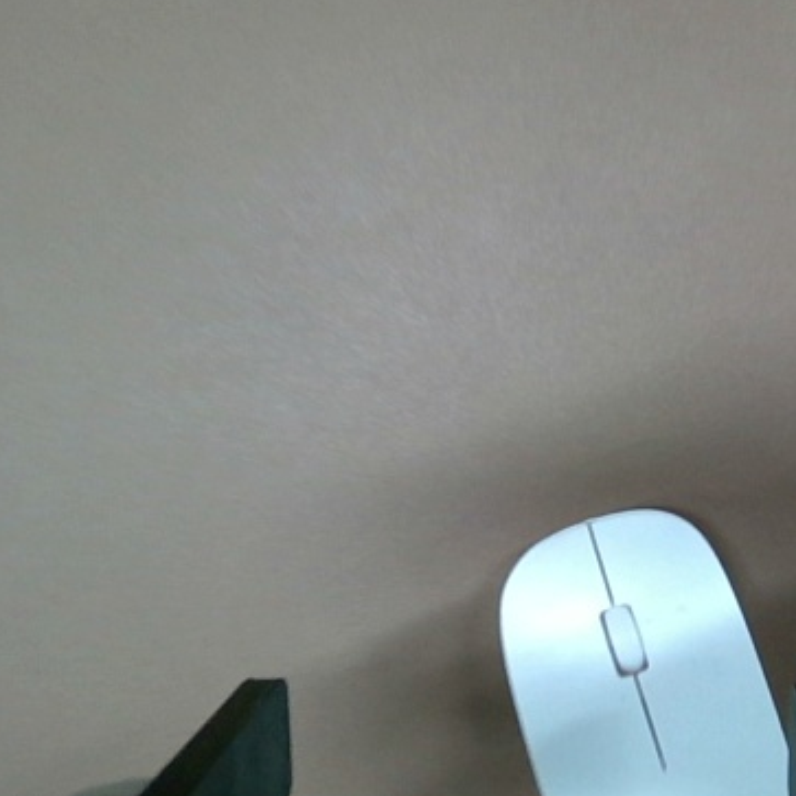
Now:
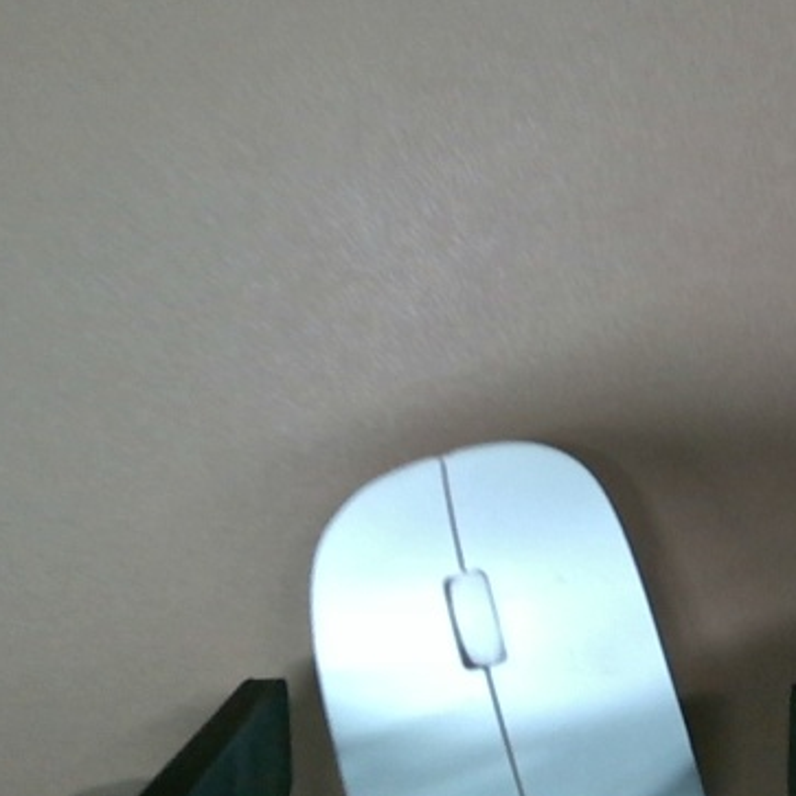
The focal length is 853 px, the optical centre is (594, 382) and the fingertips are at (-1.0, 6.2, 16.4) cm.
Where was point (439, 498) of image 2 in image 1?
[591, 552]
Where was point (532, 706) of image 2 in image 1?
[668, 701]
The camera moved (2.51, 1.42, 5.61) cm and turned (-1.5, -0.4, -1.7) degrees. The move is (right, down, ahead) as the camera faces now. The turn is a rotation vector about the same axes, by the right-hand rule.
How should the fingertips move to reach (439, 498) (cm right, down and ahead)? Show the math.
Same point in image 1: (591, 552)
Lens distortion: small
Corrected for the turn = (591, 552) rotated by (1.5, 0.4, 1.7) degrees = (592, 529)
Parallax in x = 592 - 439 = 153 px
Pixels from centre = 592 - 594 = -2 px
Depth = (focal length * move right - pixels from centre * move ahead) / parallax = (853 * 2.51 - (-2) * 5.61) / 153 = (2141.03 - (-11.22)) / 153 = 2152.25 / 153 = 14.1 cm
Right of the camera = (x - centre x) * depth / focal length = (439 - 594) * 14.1 / 853 = -2.6 cm
Down from the camera = (y - centre y) * depth / focal length = (498 - 382) * 14.1 / 853 = 1.9 cm
Offset = (right, down, depth) - fingertips = (-2.6, 1.9, 14.1) - (-1.0, 6.2, 16.4) = (-1.6, -4.3, -2.3) cm
Would the fingertips close on that exact spot? no
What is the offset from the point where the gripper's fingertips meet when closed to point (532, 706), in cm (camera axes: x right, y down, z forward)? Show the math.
Same point in image 1: (668, 701)
Lens distortion: small
Corrected for the turn = (668, 701) rotated by (1.5, 0.4, 1.7) degrees = (664, 678)
Parallax in x = 664 - 532 = 132 px
Pixels from centre = 664 - 594 = 70 px
Depth = (focal length * move right - pixels from centre * move ahead) / parallax = (853 * 2.51 - 70 * 5.61) / 132 = (2141.03 - 392.7) / 132 = 1748.33 / 132 = 13.2 cm
Right of the camera = (x - centre x) * depth / focal length = (532 - 594) * 13.2 / 853 = -1.0 cm
Down from the camera = (y - centre y) * depth / focal length = (706 - 382) * 13.2 / 853 = 5.0 cm
Offset = (right, down, depth) - fingertips = (-1.0, 5.0, 13.2) - (-1.0, 6.2, 16.4) = (0.0, -1.2, -3.2) cm
Would the fingertips close on that exact spot? maybe
